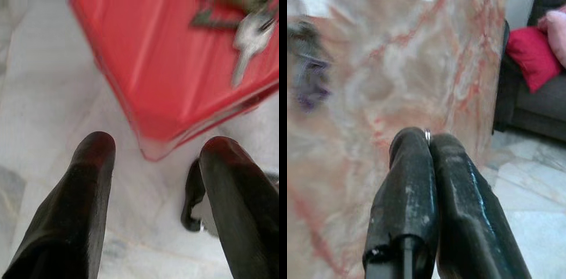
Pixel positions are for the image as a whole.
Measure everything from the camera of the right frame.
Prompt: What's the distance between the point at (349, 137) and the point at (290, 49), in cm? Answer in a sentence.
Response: The direct distance between the point at (349, 137) and the point at (290, 49) works out to 13.8 centimetres.

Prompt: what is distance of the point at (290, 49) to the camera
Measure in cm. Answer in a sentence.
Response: From where the picture was taken, the point at (290, 49) is about 20.7 centimetres away.

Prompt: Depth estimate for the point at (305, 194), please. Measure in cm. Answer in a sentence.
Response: The distance between the lens and the point at (305, 194) is 28.2 centimetres.

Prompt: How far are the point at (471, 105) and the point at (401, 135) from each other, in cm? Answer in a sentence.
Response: The distance from the point at (471, 105) to the point at (401, 135) is 59.4 centimetres.

